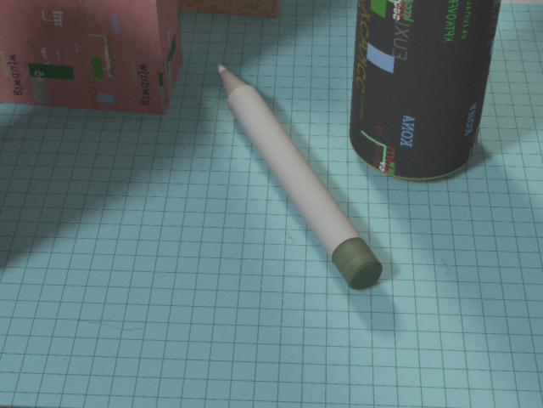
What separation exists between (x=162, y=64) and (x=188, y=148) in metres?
0.037

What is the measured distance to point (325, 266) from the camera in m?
0.407

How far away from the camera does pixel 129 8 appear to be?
1.422 feet

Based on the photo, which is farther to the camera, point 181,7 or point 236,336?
point 181,7

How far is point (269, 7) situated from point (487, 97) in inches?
4.49

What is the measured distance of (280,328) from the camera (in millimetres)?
386

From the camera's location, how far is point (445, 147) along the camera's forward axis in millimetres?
425

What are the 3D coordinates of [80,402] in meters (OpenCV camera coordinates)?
(-0.064, 0.066, 0.363)

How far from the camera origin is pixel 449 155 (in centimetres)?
42.9

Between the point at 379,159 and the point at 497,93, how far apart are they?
0.264ft

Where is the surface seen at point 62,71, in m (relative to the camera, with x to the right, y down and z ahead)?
(-0.089, -0.056, 0.460)

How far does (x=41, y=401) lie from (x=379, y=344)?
0.385ft

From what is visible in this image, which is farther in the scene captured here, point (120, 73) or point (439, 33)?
point (120, 73)

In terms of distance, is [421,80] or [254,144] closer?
[421,80]

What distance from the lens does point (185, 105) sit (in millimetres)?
475

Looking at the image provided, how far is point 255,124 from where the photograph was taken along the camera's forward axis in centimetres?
44.6

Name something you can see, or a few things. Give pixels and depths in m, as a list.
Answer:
- marker (302, 184): 0.419 m

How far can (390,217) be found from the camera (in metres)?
0.426
